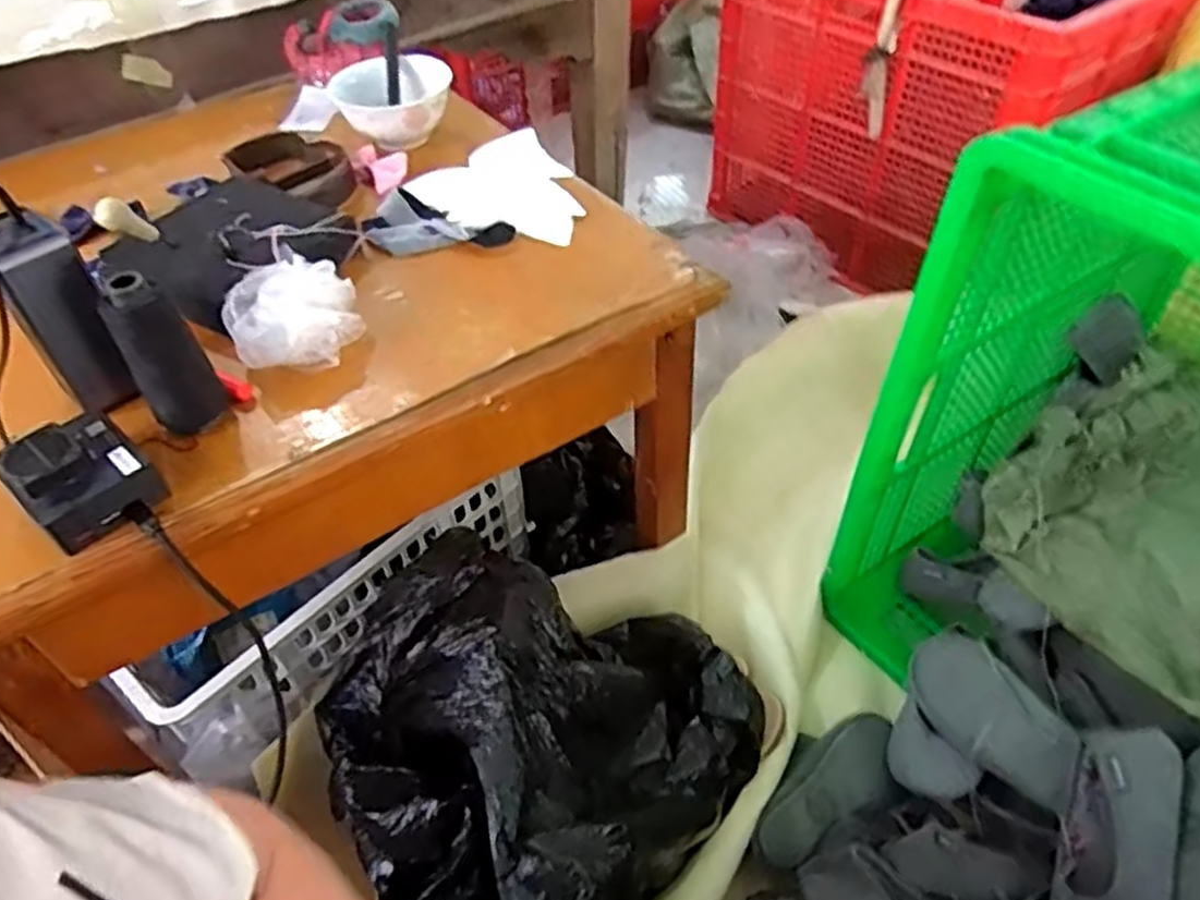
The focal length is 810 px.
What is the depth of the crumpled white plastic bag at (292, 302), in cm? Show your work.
Edges: (221, 315), (360, 315)
Physical size ≈ 10.4 cm
Apparent size = 360 - 221 = 139 px
Distance from the camera = focal length × physical size / apparent size = 810 × 10.4 / 139 = 60.6 cm
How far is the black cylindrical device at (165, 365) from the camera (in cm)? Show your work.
Edges: (117, 274), (205, 432)
Physical size ≈ 12.0 cm
Apparent size = √((205 - 117)² + (432 - 274)²) = 181 px
Distance from the camera = focal length × physical size / apparent size = 810 × 12.0 / 181 = 53.7 cm
